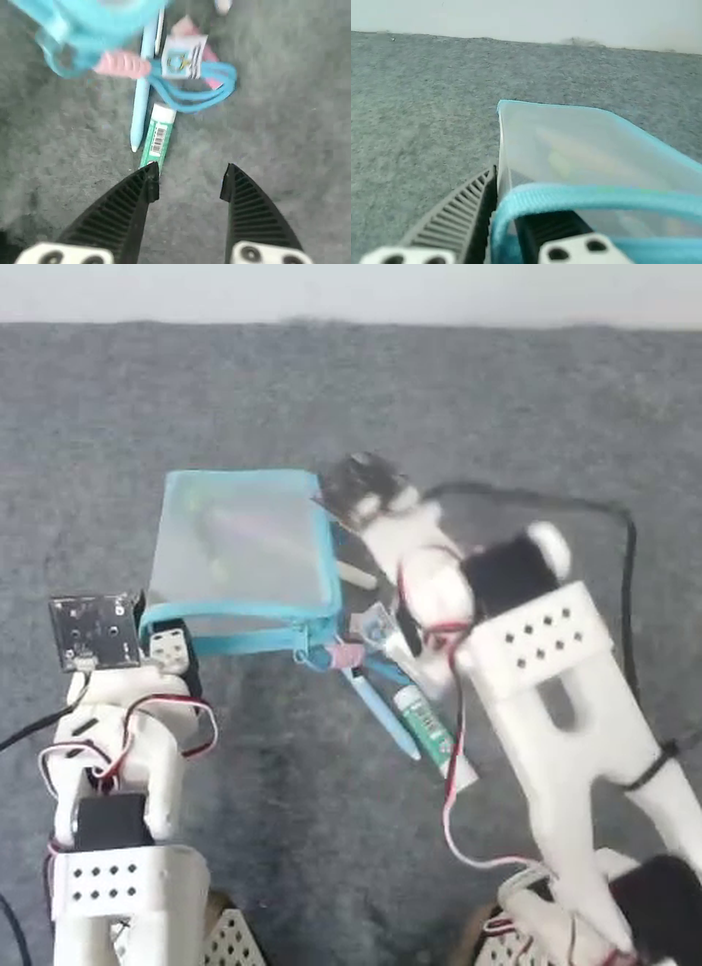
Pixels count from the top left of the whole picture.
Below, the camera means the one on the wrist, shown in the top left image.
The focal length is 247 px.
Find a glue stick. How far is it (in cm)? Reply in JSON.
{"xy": [155, 137], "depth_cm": 22.6}
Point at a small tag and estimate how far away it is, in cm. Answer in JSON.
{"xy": [180, 57], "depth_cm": 20.8}
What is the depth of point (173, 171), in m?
0.237
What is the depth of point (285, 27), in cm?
21.4
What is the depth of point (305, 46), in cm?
21.8
